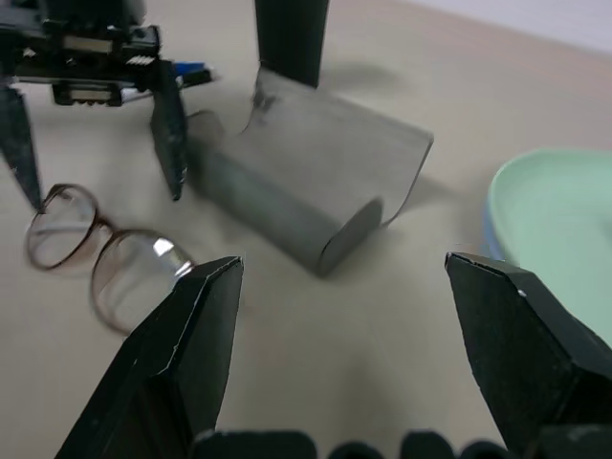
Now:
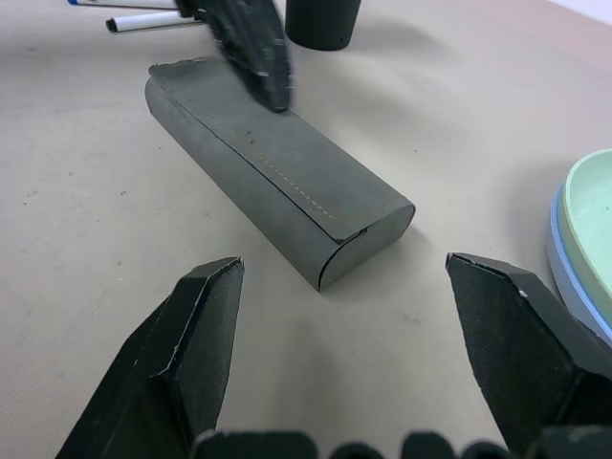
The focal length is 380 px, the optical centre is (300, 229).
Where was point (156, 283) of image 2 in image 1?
[144, 300]
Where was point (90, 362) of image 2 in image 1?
[92, 367]
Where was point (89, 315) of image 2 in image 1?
[89, 330]
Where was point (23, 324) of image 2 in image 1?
[36, 343]
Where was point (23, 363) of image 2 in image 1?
[38, 373]
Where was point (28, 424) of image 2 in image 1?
[44, 418]
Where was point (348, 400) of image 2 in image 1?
[307, 376]
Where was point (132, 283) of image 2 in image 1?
[124, 302]
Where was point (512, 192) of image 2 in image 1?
[455, 194]
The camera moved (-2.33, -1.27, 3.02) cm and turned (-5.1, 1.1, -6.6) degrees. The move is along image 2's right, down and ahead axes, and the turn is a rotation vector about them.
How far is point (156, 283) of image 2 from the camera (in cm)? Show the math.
Same point in image 1: (144, 300)
Lens distortion: small
Without the rotation = (144, 300) rotated by (5.1, -1.1, 6.6) degrees = (132, 247)
Parallax in y = 247 - 283 = -36 px
Pixels from centre = 247 - 229 = 18 px
Depth = (focal length * move down - pixels from centre * move ahead) / parallax = (380 * (-1.27) - 18 * 3.02) / (-36) = (-482.6 - 54.36) / (-36) = -536.96 / (-36) = 14.9 cm
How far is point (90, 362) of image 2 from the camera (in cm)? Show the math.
Same point in image 1: (92, 367)
Lens distortion: small
Without the rotation = (92, 367) rotated by (5.1, -1.1, 6.6) degrees = (75, 307)
Parallax in y = 307 - 362 = -55 px
Pixels from centre = 307 - 229 = 78 px
Depth = (focal length * move down - pixels from centre * move ahead) / parallax = (380 * (-1.27) - 78 * 3.02) / (-55) = (-482.6 - 235.56) / (-55) = -718.16 / (-55) = 13.1 cm
